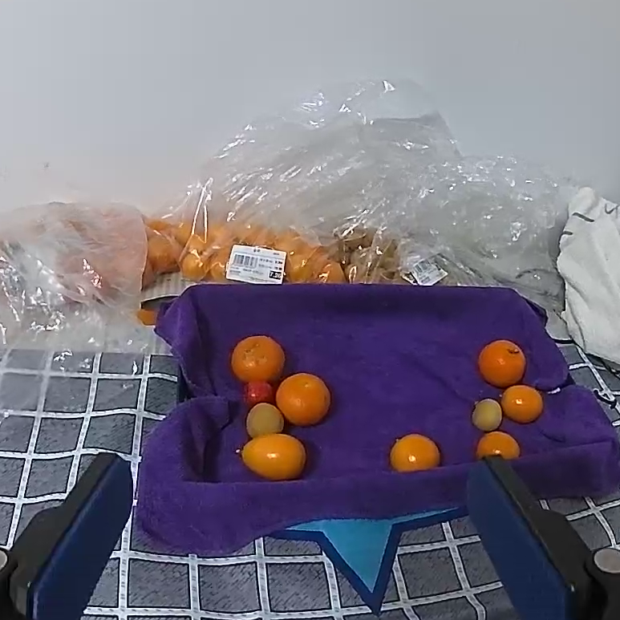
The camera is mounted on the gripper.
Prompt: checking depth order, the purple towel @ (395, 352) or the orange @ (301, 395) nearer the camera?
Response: Going with the orange.

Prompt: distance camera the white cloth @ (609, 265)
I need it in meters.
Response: It's 0.453 meters away.

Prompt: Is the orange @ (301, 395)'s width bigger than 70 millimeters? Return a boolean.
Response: false

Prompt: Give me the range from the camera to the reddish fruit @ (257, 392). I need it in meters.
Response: About 0.363 meters from the camera.

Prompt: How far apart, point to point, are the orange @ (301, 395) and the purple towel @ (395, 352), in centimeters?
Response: ~12.2 centimeters

